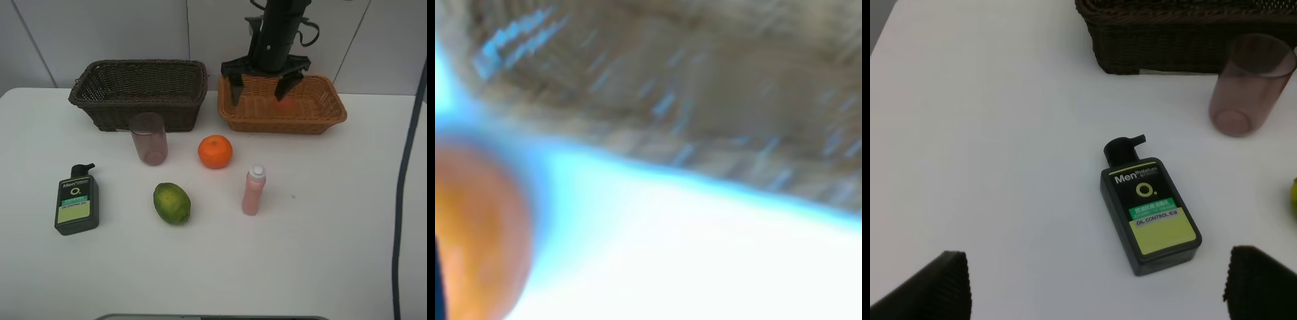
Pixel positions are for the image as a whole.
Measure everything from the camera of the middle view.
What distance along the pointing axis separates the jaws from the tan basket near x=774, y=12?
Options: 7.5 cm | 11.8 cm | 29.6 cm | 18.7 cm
11.8 cm
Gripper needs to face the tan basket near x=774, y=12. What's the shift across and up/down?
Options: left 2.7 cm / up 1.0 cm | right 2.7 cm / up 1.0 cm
right 2.7 cm / up 1.0 cm
